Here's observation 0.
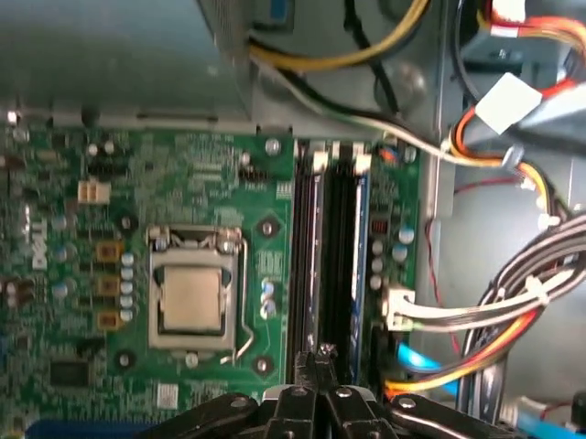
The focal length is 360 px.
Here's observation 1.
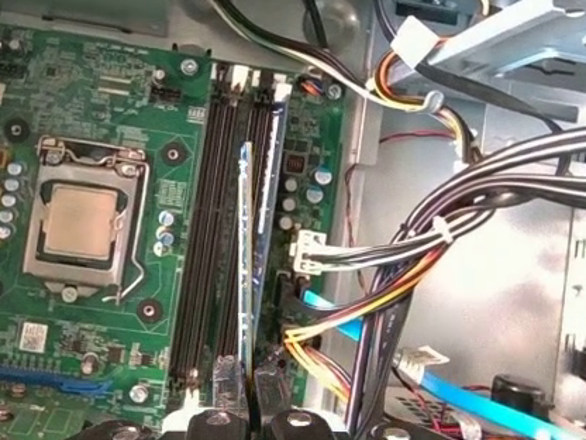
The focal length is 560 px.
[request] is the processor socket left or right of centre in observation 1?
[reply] left
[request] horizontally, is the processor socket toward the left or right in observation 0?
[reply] left
